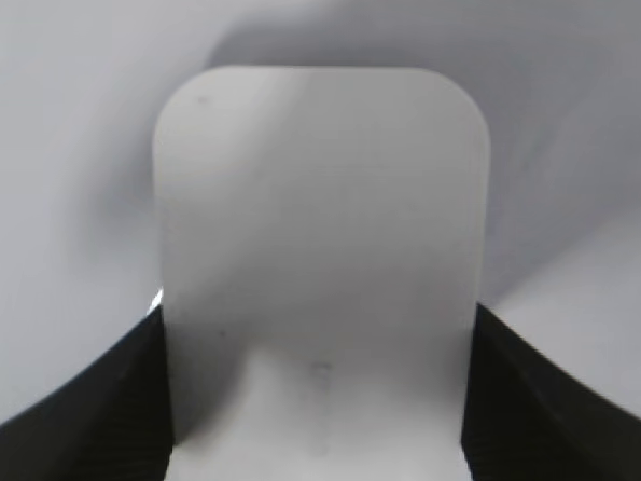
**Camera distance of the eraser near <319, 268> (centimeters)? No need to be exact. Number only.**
10

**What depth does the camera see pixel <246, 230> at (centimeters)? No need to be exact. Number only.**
10

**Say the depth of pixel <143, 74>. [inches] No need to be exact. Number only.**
5

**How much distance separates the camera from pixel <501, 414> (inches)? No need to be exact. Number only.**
4

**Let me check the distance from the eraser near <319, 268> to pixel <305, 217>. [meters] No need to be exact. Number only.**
0.01

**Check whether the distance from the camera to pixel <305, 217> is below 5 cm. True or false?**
false

